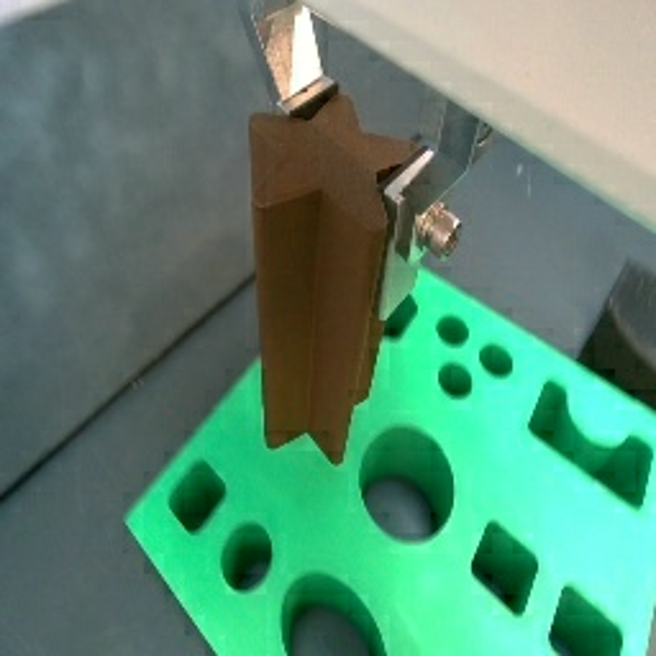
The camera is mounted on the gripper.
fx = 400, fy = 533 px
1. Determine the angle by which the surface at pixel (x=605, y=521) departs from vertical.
approximately 90°
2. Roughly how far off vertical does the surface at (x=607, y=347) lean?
approximately 1°
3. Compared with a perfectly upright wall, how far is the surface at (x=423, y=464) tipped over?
approximately 3°
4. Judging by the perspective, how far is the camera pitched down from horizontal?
approximately 49°
